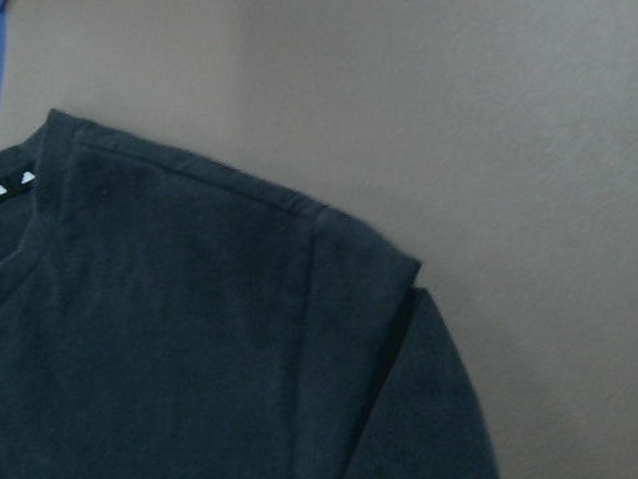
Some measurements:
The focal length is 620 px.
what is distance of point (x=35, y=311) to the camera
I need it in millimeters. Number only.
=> 283
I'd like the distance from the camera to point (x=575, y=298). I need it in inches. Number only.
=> 8.9
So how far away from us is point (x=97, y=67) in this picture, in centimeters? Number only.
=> 30.3
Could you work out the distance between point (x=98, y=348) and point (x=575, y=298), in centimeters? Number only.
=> 19.6
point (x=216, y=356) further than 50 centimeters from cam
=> No.
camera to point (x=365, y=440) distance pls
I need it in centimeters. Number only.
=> 21.7
